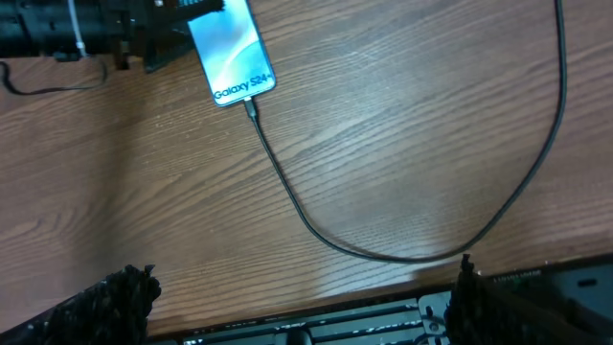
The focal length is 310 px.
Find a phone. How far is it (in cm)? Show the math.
Pixel: (235, 61)
Edges: (201, 61), (261, 40)
Size in pixels = √((261 − 201)² + (61 − 40)²) = 64 px
Real size ≈ 7.7 cm
Distance = focal length × real size ÷ size in pixels = 310 × 7.7 ÷ 64 = 37.3 cm
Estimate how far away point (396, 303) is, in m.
0.336
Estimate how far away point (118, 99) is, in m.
0.410
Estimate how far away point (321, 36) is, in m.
0.349
